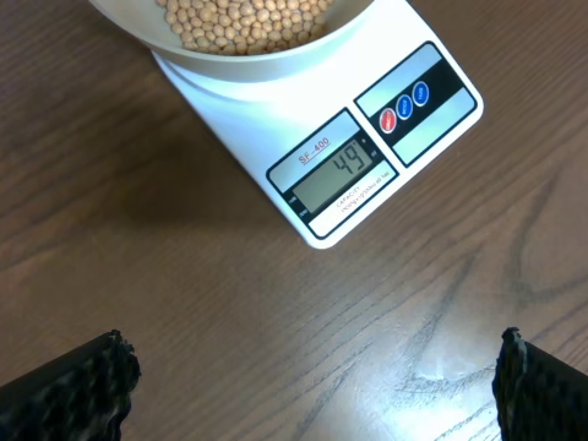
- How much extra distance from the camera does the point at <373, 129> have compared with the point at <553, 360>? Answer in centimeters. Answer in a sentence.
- Depth-wise, the point at <373, 129> exceeds the point at <553, 360> by 17.4 cm.
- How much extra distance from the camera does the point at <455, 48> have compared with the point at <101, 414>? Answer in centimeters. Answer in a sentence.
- Depth-wise, the point at <455, 48> exceeds the point at <101, 414> by 18.8 cm.
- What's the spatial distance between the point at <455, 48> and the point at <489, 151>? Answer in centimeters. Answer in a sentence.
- The segment joining the point at <455, 48> and the point at <489, 151> has a length of 7.8 cm.
